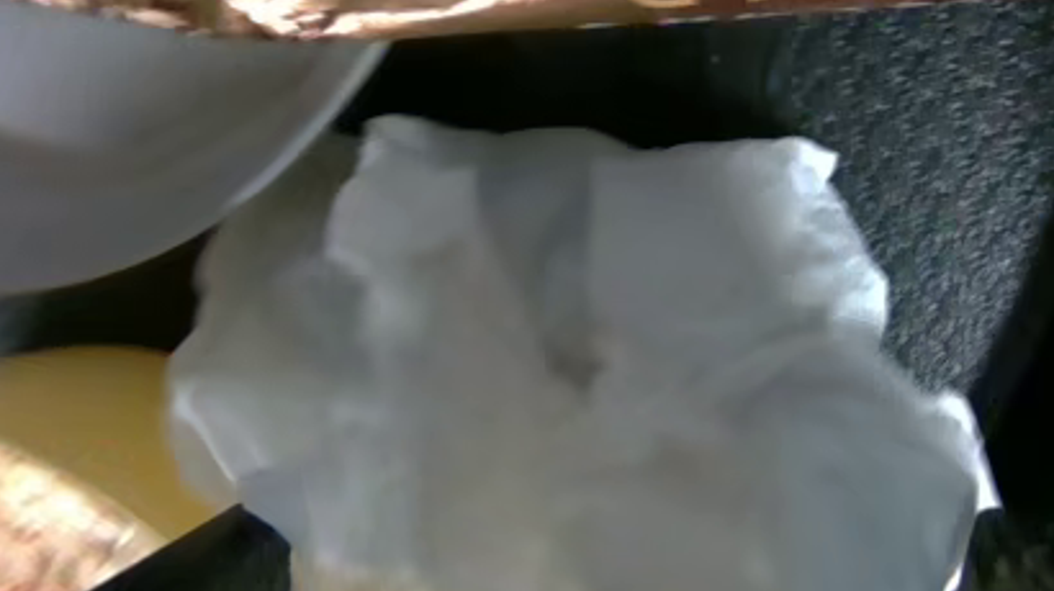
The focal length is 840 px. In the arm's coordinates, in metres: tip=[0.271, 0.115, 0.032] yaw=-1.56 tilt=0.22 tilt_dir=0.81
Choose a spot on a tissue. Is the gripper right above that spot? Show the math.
Tissue: pixel (574, 373)
Where the gripper would land: (617, 548)
Gap right in the image ≈ -0.006 m
Gap up in the image ≈ 0.019 m
Image right, in the arm's axes = (cos(yaw), sin(yaw)) = (cos(-1.56), sin(-1.56)) = (0.011, -1.000)
Image up, in the arm's axes = (-sin(yaw), cos(yaw)) = (1.000, 0.011)
Move = gap right × image right + gap up × image up = -0.006 × (0.011, -1.000) + 0.019 × (1.000, 0.011) = (0.019, 0.006) m
Target = tip + move = (0.271, 0.115) + (0.019, 0.006) = (0.290, 0.121) m
Length of the move = √(0.019² + 0.006²) = 0.01992 m
Lined up (within 0.02 m)? 0.01992 < 0.02, so yes
